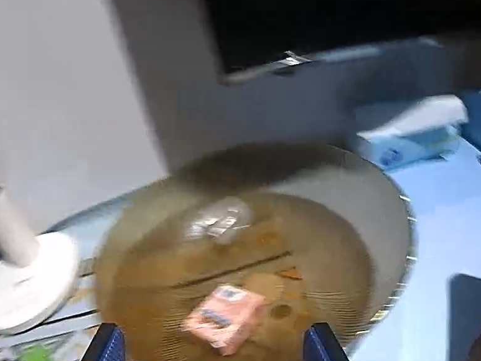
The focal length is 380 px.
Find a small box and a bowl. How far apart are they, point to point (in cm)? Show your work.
Small box: at (224, 319), depth ≈ 30.3 cm
Bowl: at (384, 203), depth ≈ 30.4 cm
Gap in the image plane ≈ 16.7 cm
Depth gap = 30.4 - 30.3 = 0.1 cm
Straight-line distance = √(gap in the image plane² + depth gap²) = √(16.7² + 0.1²) = 16.7 cm
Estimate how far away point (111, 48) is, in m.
0.38
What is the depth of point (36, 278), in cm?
42.3
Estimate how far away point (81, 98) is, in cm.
40.8
